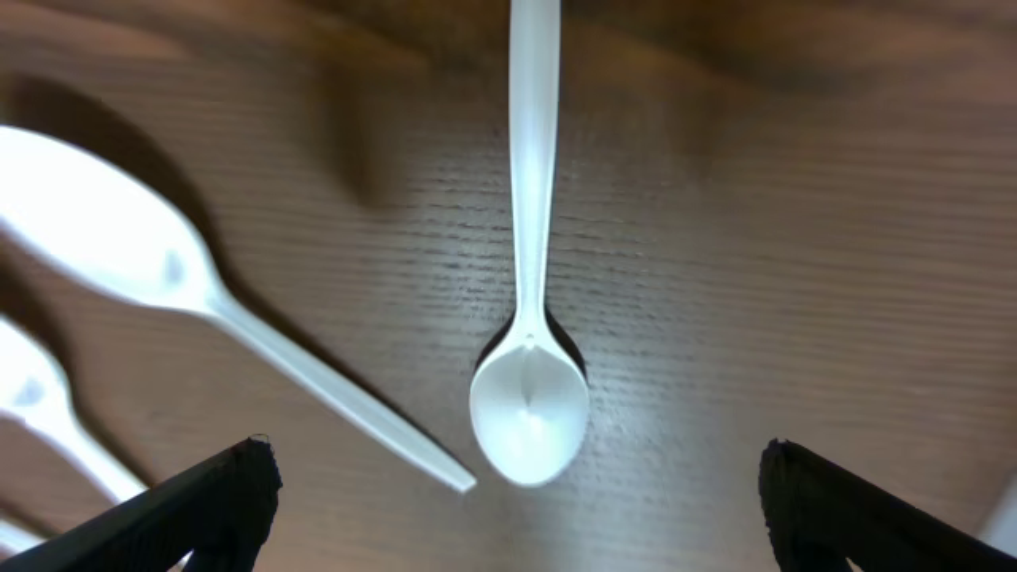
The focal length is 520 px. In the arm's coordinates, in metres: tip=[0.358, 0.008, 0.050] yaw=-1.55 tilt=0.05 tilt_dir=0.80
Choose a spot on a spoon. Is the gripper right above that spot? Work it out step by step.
Spoon: pixel (528, 390)
Going straight down, the gripper lands at: (517, 321)
Error right in the picture ≈ 0.005 m
Error up in the picture ≈ -0.021 m
Picture right, in the arm's axes = (cos(yaw), sin(yaw)) = (cos(-1.55), sin(-1.55)) = (0.021, -1.000)
Picture up, in the arm's axes = (-sin(yaw), cos(yaw)) = (1.000, 0.021)
Move = error right * picture right + error up * picture up = 0.005 * (0.021, -1.000) + (-0.021) * (1.000, 0.021) = (-0.021, -0.005) m
Goal = tip + move = (0.358, 0.008) + (-0.021, -0.005) = (0.337, 0.003) m
Length of the move = sqrt((-0.021)^2 + (-0.005)^2) = 0.022 m
Lined up (within 0.02 m)? 0.022 >= 0.02, so no
